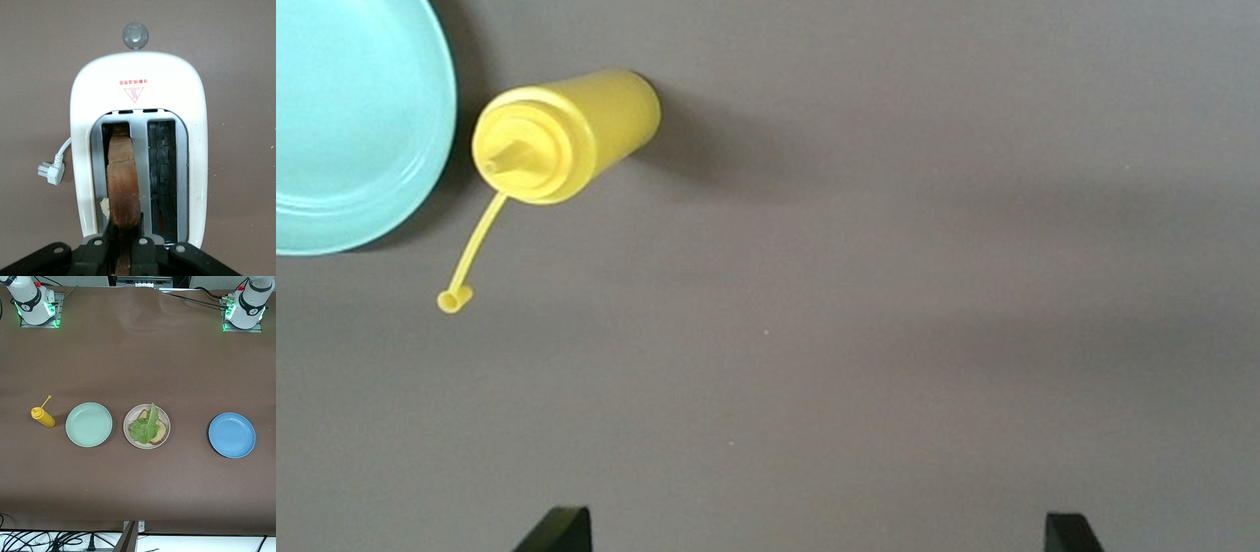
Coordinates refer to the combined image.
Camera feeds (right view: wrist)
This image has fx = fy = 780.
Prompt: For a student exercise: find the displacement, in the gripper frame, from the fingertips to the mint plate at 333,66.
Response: Left 28.5 cm, up 12.9 cm, forward 27.7 cm

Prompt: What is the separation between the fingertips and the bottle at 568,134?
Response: 20.8 cm

